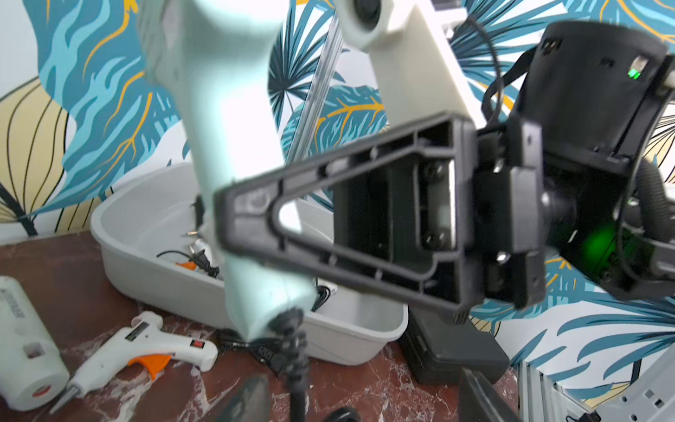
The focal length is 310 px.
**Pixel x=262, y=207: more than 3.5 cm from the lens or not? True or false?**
true

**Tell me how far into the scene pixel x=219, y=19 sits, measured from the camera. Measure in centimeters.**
approximately 7.1 cm

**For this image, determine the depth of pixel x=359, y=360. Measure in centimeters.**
approximately 46.3 cm

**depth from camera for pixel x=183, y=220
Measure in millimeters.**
approximately 620 mm

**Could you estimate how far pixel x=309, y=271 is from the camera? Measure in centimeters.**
approximately 9.1 cm

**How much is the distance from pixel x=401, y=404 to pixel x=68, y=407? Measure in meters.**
approximately 0.390 m

